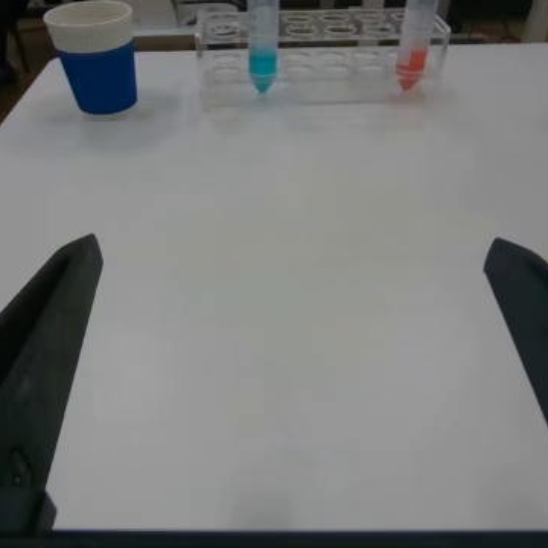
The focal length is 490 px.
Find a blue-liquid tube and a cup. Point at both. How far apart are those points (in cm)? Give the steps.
Blue-liquid tube: pixel (261, 61), depth: about 46.8 cm
Cup: pixel (99, 61), depth: about 43.4 cm
Difference across the image: about 14.4 cm
Depth difference = 46.8 - 43.4 = 3.4 cm
Distance = sqrt(difference across the image^2 + depth difference^2) = sqrt(14.4^2 + 3.4^2) = 14.8 cm
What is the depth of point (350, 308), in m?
0.300
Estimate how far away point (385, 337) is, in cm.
28.4
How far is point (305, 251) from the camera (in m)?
0.337
